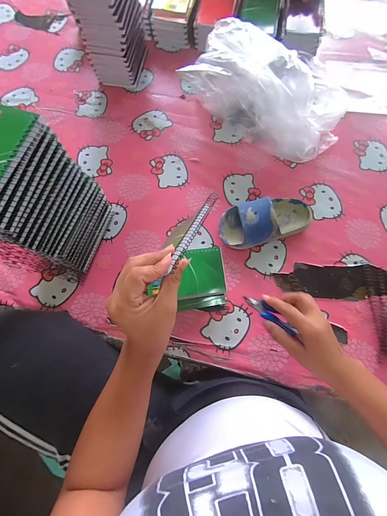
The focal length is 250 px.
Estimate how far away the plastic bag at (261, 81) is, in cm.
50.0
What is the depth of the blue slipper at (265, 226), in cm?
45.6
